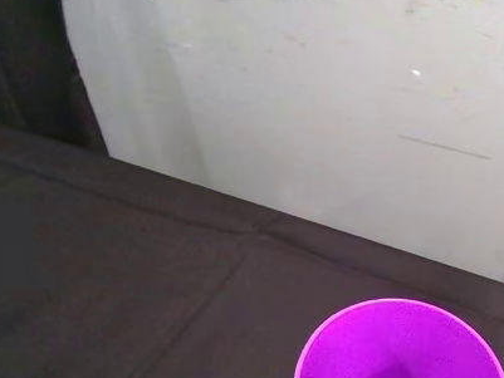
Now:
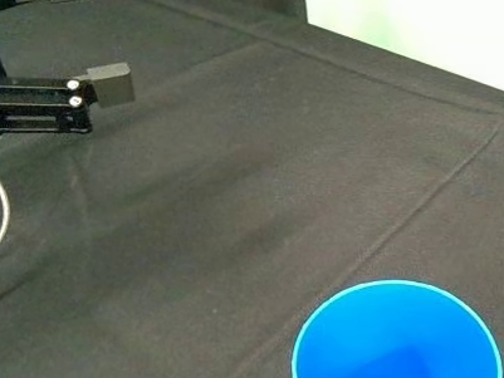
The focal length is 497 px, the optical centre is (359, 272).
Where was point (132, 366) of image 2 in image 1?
out of view
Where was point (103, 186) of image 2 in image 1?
out of view
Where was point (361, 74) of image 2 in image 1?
[126, 204]
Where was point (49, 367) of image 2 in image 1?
out of view
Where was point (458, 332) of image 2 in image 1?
out of view
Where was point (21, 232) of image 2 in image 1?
out of view
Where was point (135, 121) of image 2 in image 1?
out of view
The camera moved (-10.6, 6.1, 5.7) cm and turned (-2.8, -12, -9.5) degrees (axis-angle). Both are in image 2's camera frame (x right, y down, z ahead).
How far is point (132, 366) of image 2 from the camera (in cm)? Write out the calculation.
Same point in image 1: out of view, so can't triangulate
Depth by eye ≈ 24.7 cm
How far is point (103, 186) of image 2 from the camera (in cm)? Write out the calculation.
Same point in image 1: out of view, so can't triangulate
Depth by eye ≈ 34.2 cm
